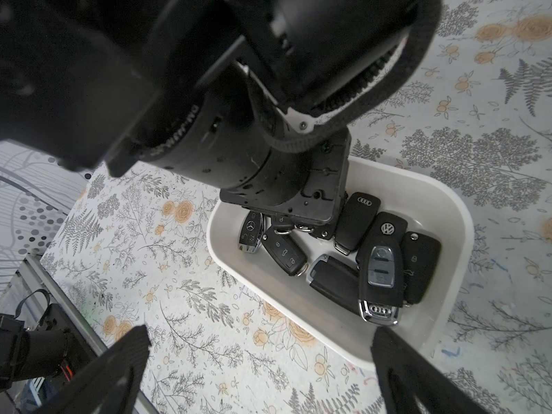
**Question:** What is the true 3D distance from the surface at (490, 267) to the surface at (367, 185) in millimetres? A rough figure will do.
**Answer:** 131

**Question:** The surface at (191, 119): less than 65 millimeters from camera? Write 1 for yes and 0 for no.
**Answer:** 0

**Question:** Estimate the distance from the camera to the surface at (57, 190). Give it in millimetres. A rough figure will do.
**Answer:** 558

**Question:** How far apart are the surface at (397, 196) and the surface at (447, 74) in real space, point to point in millimetres? A rough figure will do.
**Answer:** 190

